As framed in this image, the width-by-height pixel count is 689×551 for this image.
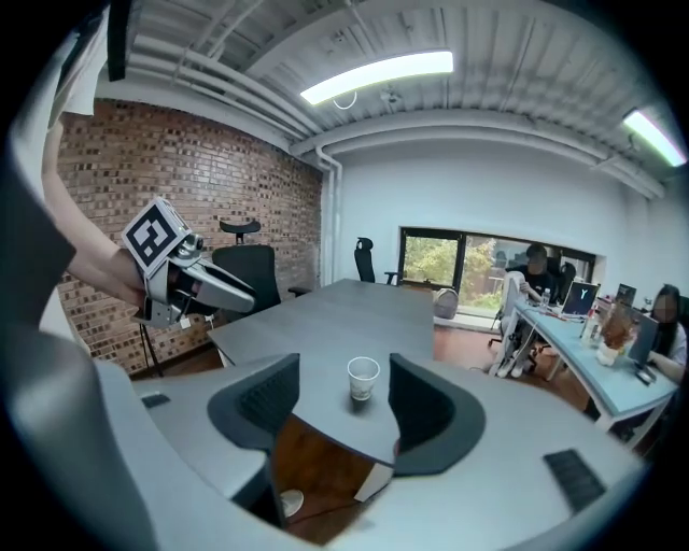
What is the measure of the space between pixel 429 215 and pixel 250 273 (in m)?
2.109

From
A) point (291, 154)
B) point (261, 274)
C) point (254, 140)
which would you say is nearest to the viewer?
point (261, 274)

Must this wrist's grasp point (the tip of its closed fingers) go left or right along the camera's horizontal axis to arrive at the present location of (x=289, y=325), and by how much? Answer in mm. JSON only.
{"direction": "left", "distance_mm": 233}

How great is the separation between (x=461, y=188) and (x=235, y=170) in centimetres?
259.7

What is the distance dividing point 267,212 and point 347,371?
6.128 ft

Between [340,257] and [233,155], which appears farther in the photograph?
[340,257]

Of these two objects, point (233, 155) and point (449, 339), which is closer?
point (233, 155)

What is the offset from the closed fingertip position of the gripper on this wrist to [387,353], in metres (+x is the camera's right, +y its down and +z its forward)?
(0.145, 0.209, 0.401)

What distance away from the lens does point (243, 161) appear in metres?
1.322

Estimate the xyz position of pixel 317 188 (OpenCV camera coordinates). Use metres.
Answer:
(-0.458, -1.374, 2.368)

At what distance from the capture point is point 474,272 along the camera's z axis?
1.934 m

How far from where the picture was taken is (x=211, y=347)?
1282 millimetres

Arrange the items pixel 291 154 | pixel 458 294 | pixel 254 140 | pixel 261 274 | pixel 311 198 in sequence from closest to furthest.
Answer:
pixel 261 274, pixel 254 140, pixel 291 154, pixel 458 294, pixel 311 198

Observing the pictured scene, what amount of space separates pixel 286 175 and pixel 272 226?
71.3 cm

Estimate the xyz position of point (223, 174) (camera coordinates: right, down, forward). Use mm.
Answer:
(-1162, -957, 1176)

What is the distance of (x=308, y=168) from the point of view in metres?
2.144

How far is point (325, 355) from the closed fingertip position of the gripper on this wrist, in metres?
0.436

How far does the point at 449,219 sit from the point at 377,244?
3.390 feet

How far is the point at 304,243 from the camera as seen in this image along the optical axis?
7.595ft

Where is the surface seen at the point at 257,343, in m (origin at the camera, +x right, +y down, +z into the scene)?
(-0.308, 0.238, 0.503)

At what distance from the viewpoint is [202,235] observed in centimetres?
113.7

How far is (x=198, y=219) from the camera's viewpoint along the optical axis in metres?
1.079

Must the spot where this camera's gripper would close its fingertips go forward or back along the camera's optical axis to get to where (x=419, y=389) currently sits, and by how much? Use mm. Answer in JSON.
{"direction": "back", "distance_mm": 43}

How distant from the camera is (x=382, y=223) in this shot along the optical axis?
219.3 cm

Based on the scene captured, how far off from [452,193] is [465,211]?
0.285 metres

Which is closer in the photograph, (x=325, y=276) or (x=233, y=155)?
(x=233, y=155)

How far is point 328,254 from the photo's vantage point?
2.396m
